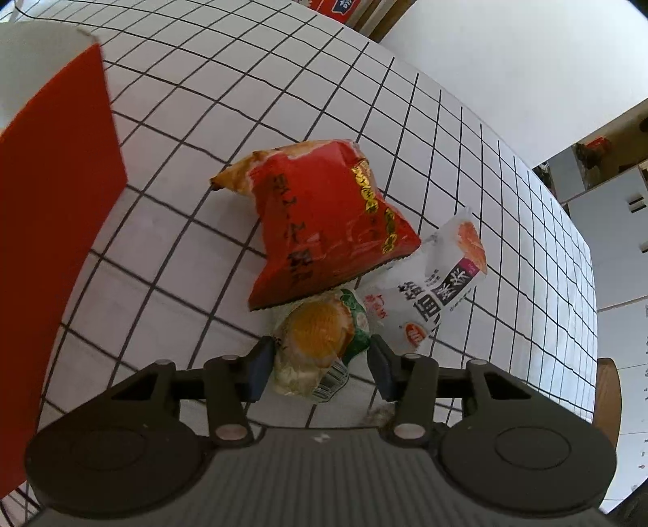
Prompt: Do you think the yellow pastry at (319, 336) or the checked tablecloth at (202, 101) is closer to the camera?
Response: The yellow pastry is closer to the camera.

Prompt: Do you think the red snack bag at (324, 219) or the white packet at (438, 288) is closer to the camera?
Response: The red snack bag is closer to the camera.

Prompt: Do you think the point at (464, 192) or the point at (421, 58) is closer to the camera?
Response: The point at (464, 192) is closer to the camera.

Prompt: Do you think the point at (500, 282) or the point at (435, 375) is closer to the camera?
Response: The point at (435, 375) is closer to the camera.

Prompt: Estimate the camera's range to the point at (271, 408). Measure in millimeters.
Response: Its depth is about 160 mm.

Prompt: what is distance of the point at (197, 262) to the camera
Measure in millimeters.
Response: Close to 166 mm.

